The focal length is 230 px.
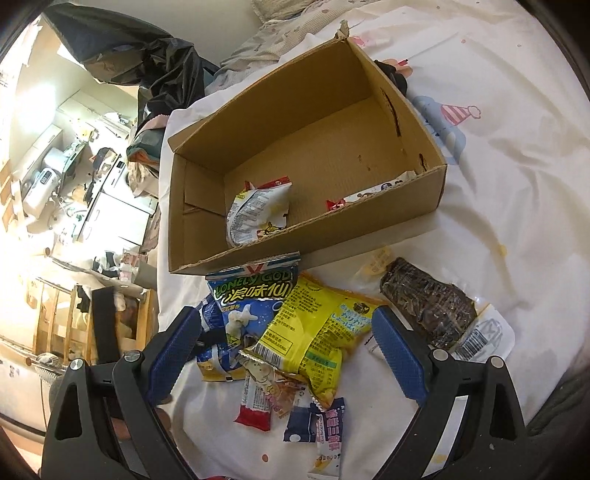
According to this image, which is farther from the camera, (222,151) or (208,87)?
(208,87)

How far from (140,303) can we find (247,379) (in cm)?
159.2

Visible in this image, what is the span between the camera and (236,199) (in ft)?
0.91

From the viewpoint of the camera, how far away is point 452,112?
6.93 inches

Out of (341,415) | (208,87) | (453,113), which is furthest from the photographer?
(208,87)

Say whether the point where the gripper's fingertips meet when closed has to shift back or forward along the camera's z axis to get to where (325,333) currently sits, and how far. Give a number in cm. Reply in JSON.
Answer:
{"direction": "forward", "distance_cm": 3.1}

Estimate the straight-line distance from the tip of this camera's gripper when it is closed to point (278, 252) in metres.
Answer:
0.09

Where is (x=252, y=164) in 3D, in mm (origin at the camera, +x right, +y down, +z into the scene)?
(-52, -125, 332)

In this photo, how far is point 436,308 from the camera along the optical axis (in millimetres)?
140

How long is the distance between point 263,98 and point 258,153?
4.09 inches

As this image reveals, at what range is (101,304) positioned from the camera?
15.4 cm

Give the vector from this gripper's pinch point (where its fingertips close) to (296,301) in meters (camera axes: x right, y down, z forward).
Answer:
(0.008, 0.009, 0.056)

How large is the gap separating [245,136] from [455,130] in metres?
0.27

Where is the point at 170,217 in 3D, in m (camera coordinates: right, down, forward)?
(-0.144, -0.035, 0.258)

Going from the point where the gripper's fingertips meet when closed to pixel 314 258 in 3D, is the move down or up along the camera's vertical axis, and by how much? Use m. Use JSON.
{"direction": "up", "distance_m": 0.023}

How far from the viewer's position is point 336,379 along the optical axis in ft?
0.50

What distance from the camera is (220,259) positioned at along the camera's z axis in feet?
0.66

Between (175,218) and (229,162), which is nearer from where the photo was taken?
(175,218)

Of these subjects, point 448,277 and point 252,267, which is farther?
point 252,267

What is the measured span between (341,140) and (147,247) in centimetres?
250.2

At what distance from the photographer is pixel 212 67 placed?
1.05m

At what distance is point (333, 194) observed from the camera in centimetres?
24.9

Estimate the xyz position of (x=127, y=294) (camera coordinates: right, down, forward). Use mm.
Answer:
(-1096, 336, 1266)

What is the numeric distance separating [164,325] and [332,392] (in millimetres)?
391

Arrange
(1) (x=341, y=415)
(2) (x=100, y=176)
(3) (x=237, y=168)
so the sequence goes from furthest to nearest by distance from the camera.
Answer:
1. (2) (x=100, y=176)
2. (3) (x=237, y=168)
3. (1) (x=341, y=415)

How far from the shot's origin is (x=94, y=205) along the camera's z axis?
6.166 feet

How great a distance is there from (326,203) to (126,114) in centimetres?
363.9
